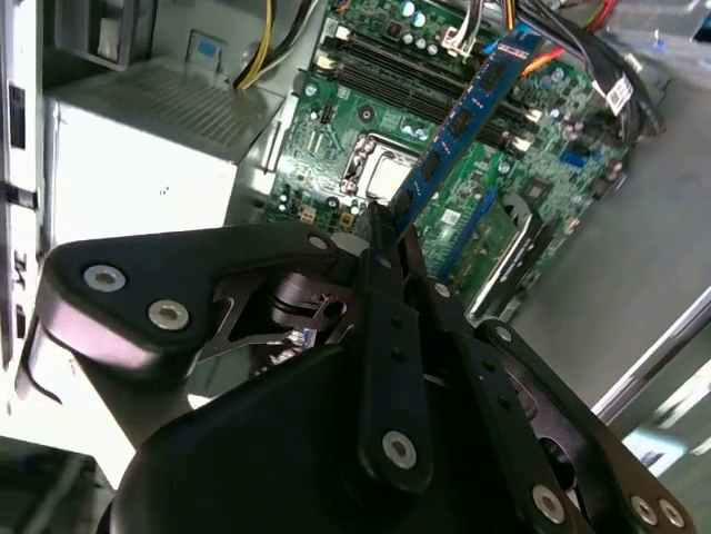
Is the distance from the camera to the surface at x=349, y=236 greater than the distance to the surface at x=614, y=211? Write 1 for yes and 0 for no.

0

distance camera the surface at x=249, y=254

9.8 cm

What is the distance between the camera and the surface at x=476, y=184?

34.5 cm

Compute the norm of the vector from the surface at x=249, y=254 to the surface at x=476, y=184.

28.1 cm

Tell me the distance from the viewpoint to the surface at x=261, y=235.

10.7 cm

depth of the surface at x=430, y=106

31.0 cm

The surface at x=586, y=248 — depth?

34.5 cm

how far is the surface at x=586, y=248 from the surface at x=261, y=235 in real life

31.4 cm

